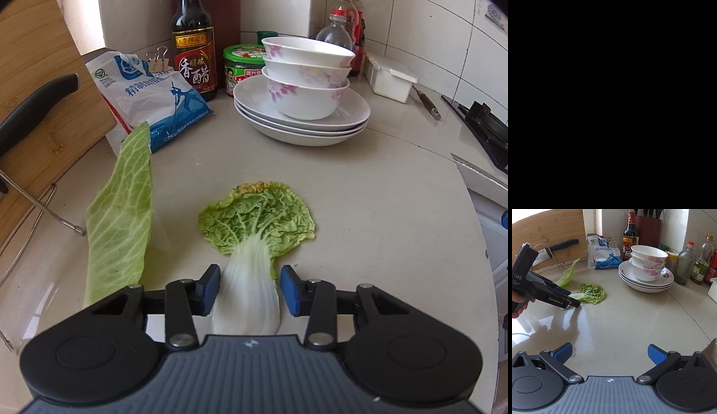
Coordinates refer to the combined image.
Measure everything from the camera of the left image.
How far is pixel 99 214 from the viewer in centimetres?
17.0

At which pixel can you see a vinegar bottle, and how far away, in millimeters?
(194,48), 282 millimeters

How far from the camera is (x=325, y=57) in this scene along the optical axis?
19.3cm

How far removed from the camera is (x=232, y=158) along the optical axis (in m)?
0.257

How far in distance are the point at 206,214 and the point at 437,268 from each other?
0.218m

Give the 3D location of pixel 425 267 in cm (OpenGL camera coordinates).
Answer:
(15.8, -4.8, -16.9)

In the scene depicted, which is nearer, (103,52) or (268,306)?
(268,306)

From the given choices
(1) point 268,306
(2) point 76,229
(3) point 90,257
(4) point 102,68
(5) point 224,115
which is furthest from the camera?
(5) point 224,115

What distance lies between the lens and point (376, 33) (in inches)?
21.74

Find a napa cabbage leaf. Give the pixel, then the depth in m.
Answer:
(257,216), 0.185 m

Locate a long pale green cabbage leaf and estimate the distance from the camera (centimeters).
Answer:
[121,219], 17.2 centimeters

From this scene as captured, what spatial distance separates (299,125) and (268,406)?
0.233 metres

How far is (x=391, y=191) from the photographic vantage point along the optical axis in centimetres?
22.9

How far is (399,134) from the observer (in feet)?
1.043

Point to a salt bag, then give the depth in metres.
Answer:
[152, 96], 0.247 metres

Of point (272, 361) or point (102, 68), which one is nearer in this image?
point (272, 361)

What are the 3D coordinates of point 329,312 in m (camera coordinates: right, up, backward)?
(0.028, -0.035, -0.076)

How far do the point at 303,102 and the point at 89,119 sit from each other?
0.762ft

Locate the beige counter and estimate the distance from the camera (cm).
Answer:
[381,222], 20.0 cm

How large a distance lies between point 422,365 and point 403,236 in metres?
0.181

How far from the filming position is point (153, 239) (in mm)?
187

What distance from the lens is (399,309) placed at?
0.071 meters
